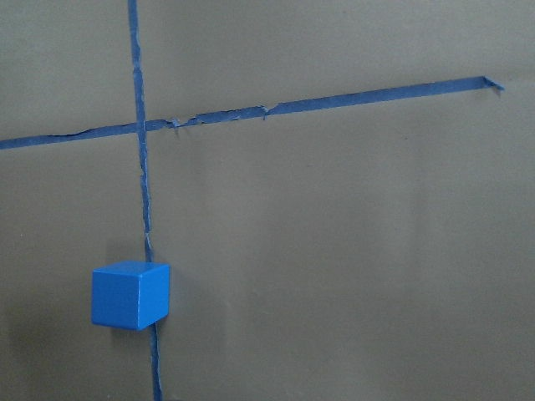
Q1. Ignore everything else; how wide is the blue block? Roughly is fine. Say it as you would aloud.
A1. seven centimetres

